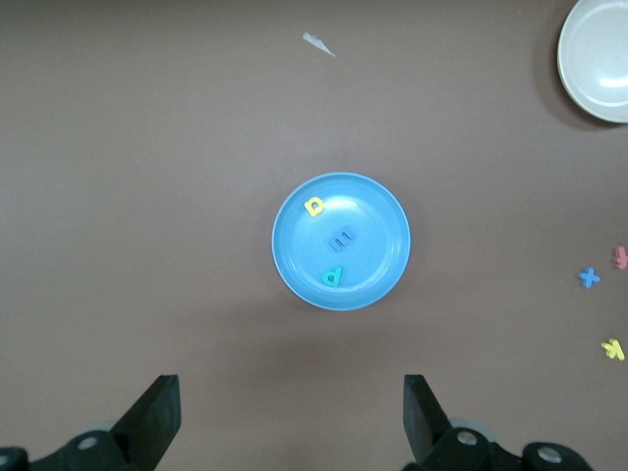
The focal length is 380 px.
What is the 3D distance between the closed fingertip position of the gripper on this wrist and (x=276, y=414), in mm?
471

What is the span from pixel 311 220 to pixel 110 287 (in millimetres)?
318

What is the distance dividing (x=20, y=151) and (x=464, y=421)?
78.1 centimetres

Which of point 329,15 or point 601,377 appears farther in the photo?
point 601,377

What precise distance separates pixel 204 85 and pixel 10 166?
1.010 feet

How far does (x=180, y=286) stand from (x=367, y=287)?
279 mm

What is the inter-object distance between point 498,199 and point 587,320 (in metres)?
0.235

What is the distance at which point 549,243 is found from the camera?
57.2cm

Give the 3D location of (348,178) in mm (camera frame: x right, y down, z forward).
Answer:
(45, -88, 540)

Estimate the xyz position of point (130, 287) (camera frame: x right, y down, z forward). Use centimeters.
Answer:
(-27.8, 7.1, 56.6)

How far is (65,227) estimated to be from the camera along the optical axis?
55.8 cm

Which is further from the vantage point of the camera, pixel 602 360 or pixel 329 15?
pixel 602 360

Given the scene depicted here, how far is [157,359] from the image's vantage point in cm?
57.5

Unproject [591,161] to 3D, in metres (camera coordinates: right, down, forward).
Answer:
(0.410, -0.117, 0.564)

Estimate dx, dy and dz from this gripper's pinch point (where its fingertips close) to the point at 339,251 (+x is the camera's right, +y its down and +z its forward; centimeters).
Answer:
(4.3, -4.5, 39.6)

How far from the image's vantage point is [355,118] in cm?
55.4

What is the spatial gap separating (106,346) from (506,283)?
2.020 feet

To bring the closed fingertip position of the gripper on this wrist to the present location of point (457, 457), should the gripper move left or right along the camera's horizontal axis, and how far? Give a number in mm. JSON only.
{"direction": "right", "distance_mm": 46}

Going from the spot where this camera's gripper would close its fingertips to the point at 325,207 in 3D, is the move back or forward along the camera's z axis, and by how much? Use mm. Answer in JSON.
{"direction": "forward", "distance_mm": 391}

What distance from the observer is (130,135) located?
1.805 feet

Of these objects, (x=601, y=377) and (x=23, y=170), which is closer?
(x=23, y=170)

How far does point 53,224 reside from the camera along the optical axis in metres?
0.558

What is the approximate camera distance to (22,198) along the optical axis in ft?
1.818

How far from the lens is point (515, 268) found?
0.574 meters

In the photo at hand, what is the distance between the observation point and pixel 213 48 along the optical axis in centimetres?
54.3
